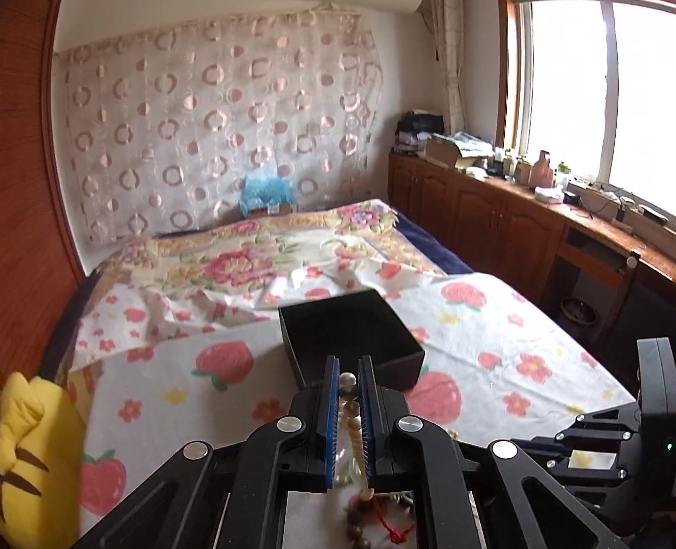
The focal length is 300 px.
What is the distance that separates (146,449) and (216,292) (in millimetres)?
750

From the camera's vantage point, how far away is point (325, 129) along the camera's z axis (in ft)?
6.581

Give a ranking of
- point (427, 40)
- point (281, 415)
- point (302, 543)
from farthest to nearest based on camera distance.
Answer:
point (427, 40), point (281, 415), point (302, 543)

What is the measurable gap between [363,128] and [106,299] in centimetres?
197.5

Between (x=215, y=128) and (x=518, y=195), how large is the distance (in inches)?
73.20

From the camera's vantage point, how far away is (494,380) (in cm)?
32.1

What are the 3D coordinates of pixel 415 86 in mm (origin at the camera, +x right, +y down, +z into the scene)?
(607, -1524, 2054)

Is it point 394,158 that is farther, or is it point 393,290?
point 394,158

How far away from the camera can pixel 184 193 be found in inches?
72.81

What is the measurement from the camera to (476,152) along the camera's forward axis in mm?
1622

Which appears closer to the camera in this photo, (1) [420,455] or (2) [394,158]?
(1) [420,455]

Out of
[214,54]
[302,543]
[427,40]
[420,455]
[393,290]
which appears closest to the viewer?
[420,455]

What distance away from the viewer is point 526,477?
4.8 cm

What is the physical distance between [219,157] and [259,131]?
0.318 m

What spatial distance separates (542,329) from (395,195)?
6.857 feet

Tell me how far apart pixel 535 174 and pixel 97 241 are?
2.885 metres

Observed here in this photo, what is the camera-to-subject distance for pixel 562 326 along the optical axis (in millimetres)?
1300

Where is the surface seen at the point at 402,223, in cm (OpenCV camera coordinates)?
(31.6, -25.2, 146.5)

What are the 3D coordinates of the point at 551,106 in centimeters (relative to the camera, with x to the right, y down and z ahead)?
(137.7, -113.0, 139.8)

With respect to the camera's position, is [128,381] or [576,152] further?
[576,152]

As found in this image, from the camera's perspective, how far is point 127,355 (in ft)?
1.151

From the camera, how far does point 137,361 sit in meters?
0.343

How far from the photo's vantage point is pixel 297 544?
0.173 metres
